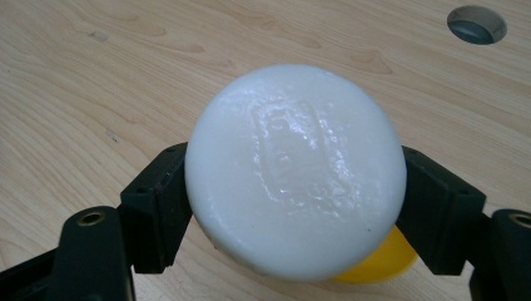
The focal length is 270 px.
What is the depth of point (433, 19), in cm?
25.7
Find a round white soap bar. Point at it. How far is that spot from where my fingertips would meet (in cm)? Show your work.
Where the fingertips would meet: pixel (286, 166), depth ≈ 11.2 cm
Round white soap bar: pixel (296, 166), depth ≈ 7.3 cm
Ahead = object depth − fingertip depth = 7.3 − 11.2 = -3.9 cm
Right of the fingertips ≈ -0.1 cm
Down from the fingertips ≈ -0.2 cm
Distance = √(ahead² + right² + down²) = √((-3.9)² + (-0.1)² + (-0.2)²) = 3.9 cm
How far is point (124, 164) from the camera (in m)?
0.219
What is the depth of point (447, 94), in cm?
22.3
